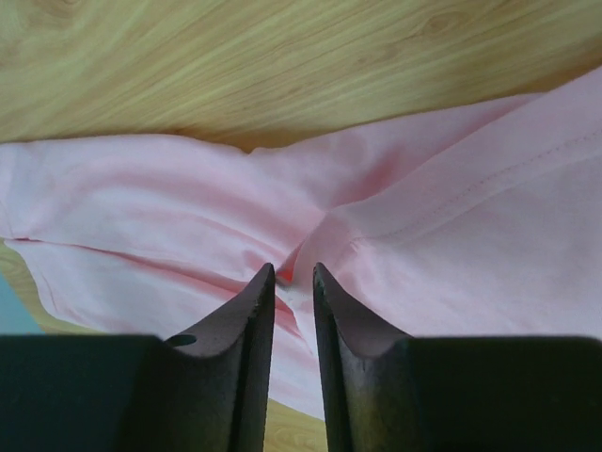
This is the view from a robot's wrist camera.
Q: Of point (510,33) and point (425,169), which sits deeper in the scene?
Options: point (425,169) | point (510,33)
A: point (425,169)
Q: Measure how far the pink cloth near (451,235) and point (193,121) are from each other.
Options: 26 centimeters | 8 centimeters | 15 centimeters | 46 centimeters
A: 15 centimeters
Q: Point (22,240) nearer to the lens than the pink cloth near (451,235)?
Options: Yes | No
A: No
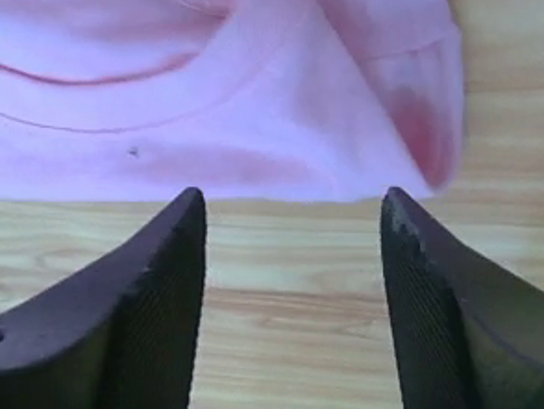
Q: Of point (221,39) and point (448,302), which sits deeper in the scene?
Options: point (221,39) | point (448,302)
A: point (221,39)
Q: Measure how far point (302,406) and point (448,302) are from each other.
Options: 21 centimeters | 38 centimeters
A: 21 centimeters
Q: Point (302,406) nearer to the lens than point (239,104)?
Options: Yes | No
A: No
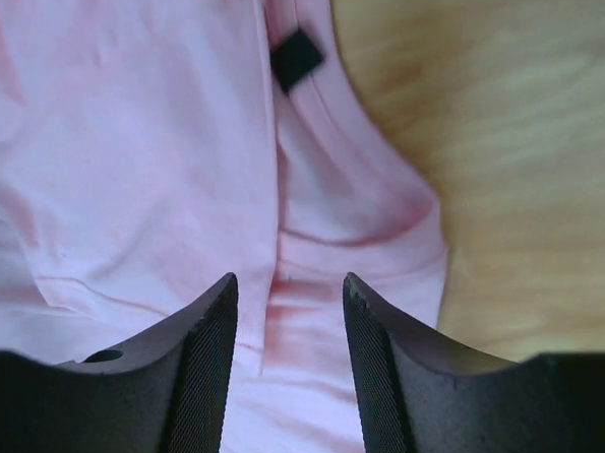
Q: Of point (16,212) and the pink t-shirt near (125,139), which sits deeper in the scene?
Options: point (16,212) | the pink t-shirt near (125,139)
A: point (16,212)
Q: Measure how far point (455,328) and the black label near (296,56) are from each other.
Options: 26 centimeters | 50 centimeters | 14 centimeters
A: 14 centimeters
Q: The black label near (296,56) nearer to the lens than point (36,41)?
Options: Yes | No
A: Yes
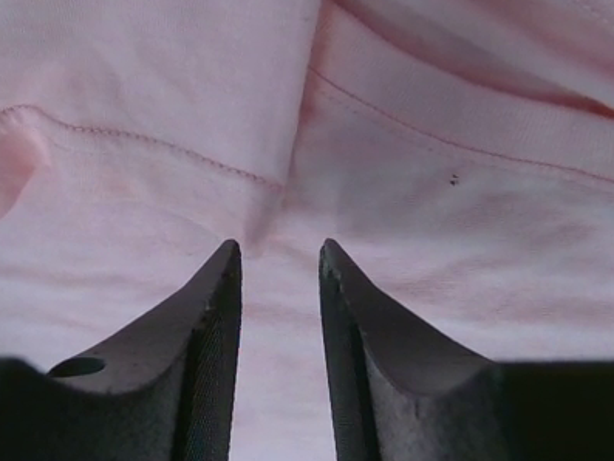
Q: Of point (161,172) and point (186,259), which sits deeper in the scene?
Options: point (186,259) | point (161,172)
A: point (186,259)
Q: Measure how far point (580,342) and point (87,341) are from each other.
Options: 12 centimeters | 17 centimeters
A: 17 centimeters
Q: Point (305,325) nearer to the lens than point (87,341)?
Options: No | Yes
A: Yes
